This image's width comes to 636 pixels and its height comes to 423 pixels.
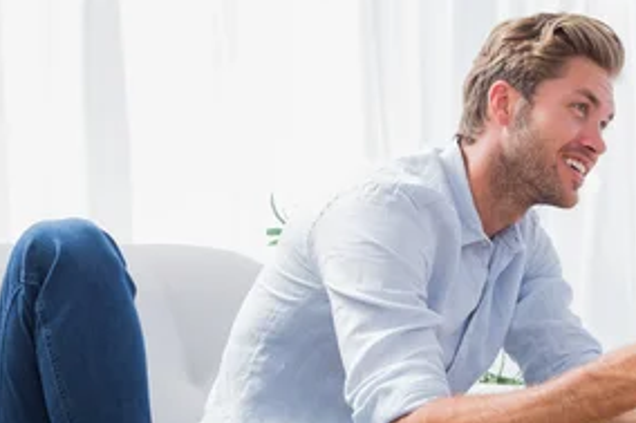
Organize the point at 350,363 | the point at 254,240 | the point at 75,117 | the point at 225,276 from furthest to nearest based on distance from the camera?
the point at 254,240 > the point at 75,117 > the point at 225,276 > the point at 350,363

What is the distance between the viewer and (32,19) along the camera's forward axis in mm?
2745

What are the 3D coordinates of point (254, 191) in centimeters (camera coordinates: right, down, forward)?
(-16, -5, 348)

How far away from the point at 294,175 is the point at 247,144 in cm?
20

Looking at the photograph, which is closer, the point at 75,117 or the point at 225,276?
the point at 225,276

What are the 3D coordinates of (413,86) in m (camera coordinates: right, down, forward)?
(0.24, -0.32, 3.47)

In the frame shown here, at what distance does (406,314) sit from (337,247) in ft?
0.43

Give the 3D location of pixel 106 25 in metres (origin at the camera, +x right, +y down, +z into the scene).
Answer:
(-0.44, -0.39, 2.85)

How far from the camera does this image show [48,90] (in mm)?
2785

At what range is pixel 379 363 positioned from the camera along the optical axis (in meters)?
1.60

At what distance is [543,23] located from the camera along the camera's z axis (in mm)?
1932

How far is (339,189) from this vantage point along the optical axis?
69.8 inches

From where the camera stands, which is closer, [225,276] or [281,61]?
[225,276]

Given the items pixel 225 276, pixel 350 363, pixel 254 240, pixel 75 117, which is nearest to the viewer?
pixel 350 363

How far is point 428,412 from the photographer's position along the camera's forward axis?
5.12ft

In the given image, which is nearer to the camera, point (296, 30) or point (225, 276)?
point (225, 276)

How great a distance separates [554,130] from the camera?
1.86 metres

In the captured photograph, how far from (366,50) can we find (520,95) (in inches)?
64.1

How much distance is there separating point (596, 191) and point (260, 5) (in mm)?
1012

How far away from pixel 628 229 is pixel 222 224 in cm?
98

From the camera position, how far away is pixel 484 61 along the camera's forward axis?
1.96 meters

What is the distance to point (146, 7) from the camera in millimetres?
3138

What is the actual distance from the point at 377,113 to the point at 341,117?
15 cm
